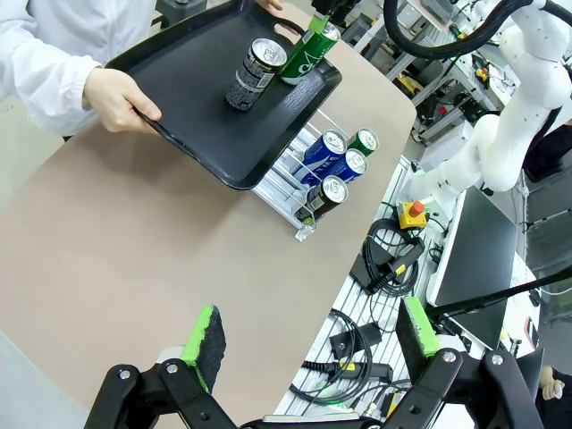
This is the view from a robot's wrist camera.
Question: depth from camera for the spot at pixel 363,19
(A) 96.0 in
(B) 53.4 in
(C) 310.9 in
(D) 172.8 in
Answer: A

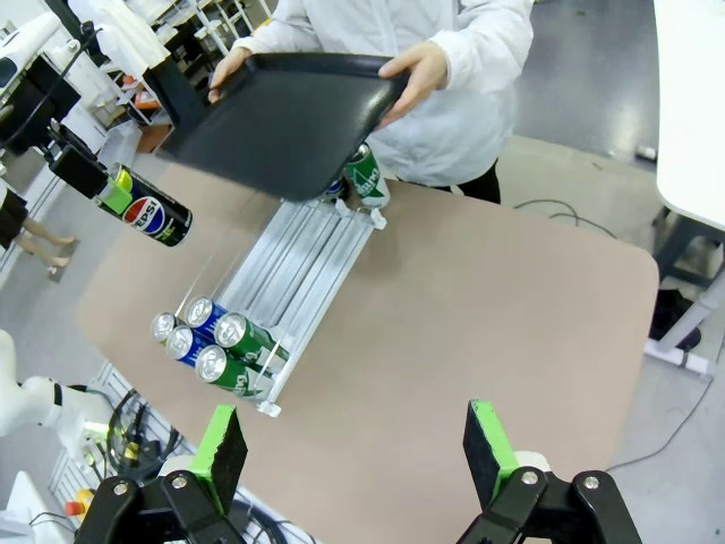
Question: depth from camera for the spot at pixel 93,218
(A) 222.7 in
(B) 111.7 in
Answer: B

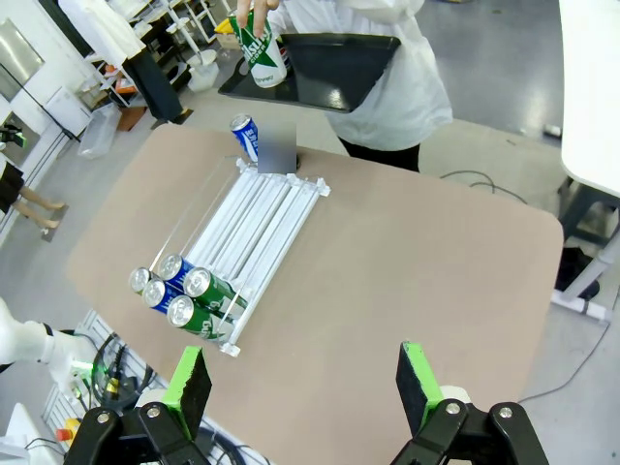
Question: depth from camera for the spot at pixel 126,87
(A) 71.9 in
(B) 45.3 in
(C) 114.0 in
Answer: C

